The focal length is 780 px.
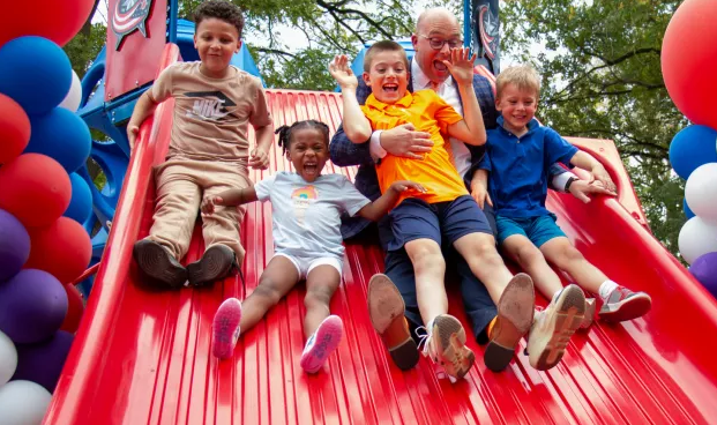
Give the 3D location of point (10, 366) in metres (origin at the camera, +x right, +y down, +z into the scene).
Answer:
(-1.16, 0.52, 2.67)

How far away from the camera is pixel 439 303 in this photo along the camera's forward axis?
9.32 ft

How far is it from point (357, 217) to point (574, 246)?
105cm

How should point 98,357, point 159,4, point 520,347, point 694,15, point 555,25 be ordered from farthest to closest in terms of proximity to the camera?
point 555,25
point 159,4
point 694,15
point 520,347
point 98,357

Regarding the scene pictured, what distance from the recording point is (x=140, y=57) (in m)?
5.41

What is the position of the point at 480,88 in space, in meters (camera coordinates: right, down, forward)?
(0.60, -0.61, 3.82)

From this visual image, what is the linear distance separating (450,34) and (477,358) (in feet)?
5.36

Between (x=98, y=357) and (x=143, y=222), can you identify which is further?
(x=143, y=222)

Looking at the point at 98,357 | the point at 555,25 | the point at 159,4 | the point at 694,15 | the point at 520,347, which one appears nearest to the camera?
the point at 98,357

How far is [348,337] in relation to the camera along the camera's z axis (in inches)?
116

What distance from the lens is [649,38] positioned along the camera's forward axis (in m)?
10.5

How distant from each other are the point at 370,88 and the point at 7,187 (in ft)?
5.76

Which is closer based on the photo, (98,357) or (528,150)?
(98,357)

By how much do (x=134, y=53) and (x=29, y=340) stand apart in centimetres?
321

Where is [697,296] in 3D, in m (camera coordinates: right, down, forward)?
(1.30, 0.32, 2.95)

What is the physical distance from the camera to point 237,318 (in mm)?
2690

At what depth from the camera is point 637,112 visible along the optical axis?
12425 mm

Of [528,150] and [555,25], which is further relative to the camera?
[555,25]

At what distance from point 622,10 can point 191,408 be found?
935 cm

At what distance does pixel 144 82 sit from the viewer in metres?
5.35

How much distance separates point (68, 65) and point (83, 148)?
31 centimetres

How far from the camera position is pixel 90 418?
233cm

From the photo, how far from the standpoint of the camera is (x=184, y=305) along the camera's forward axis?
9.96ft
